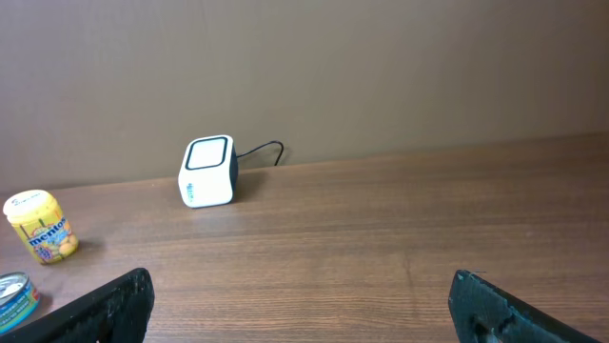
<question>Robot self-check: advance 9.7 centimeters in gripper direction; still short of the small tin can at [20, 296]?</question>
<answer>Yes</answer>
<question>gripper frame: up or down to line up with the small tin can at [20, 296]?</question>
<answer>Down</answer>
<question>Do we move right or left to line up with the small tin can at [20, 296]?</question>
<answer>Left</answer>
